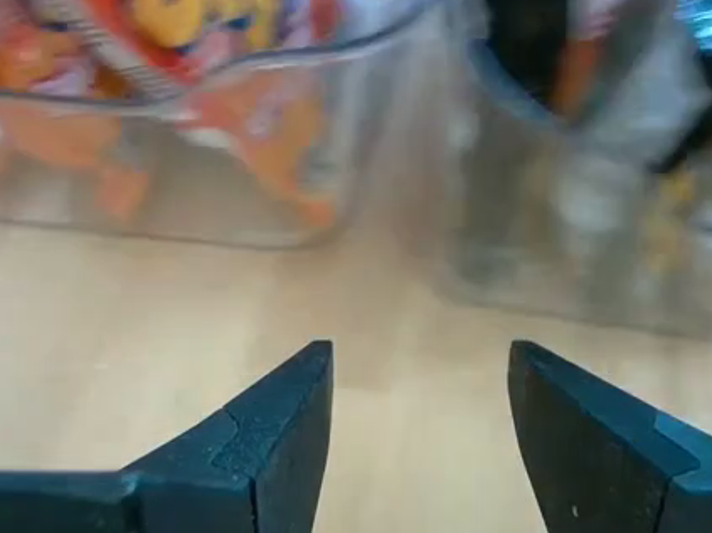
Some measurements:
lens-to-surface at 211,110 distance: 15 centimetres.
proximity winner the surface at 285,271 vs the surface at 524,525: The surface at 524,525.
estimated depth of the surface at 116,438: 17 centimetres.
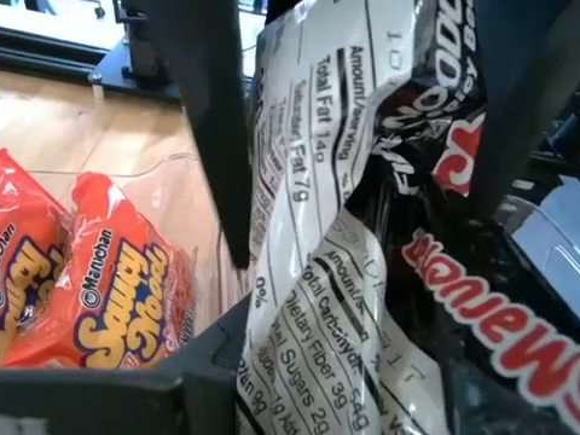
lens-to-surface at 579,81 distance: 9 centimetres.
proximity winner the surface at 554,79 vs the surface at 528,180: The surface at 554,79.
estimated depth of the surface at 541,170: 57 centimetres.
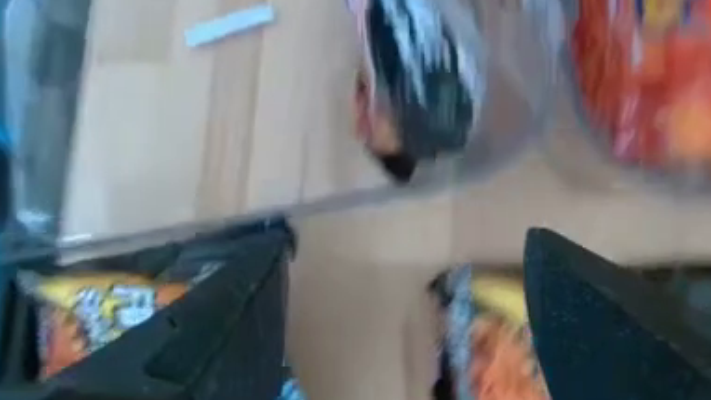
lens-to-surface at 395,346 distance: 25 centimetres.
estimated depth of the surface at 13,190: 29 centimetres.
